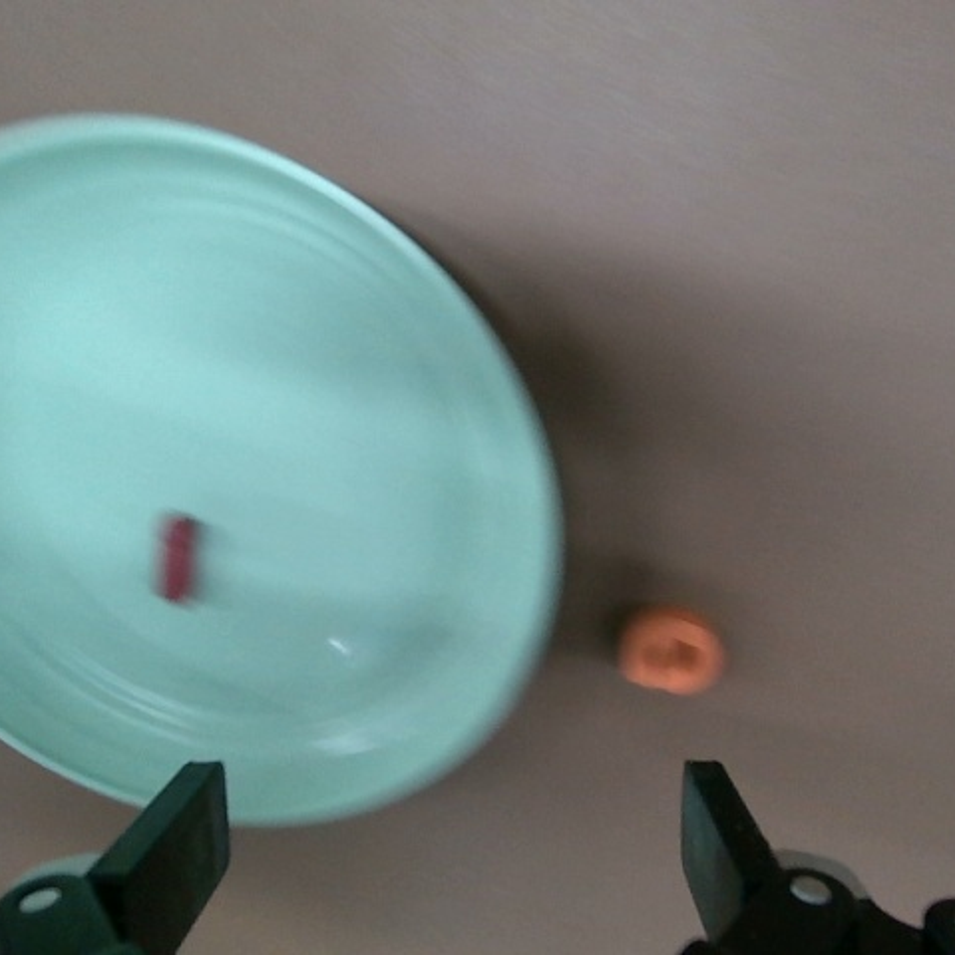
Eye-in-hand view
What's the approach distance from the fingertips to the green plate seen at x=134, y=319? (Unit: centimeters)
around 5.0 cm

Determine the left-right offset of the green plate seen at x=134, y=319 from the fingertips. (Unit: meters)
left by 0.089 m

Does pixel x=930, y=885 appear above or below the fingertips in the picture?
below

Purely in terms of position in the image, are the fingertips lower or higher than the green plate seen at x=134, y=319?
lower

